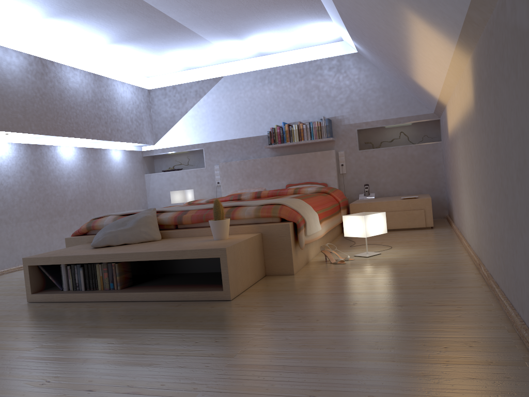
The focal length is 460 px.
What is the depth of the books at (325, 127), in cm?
595.8
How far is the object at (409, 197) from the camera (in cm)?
505.6
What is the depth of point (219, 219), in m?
3.00
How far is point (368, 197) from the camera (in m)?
5.70
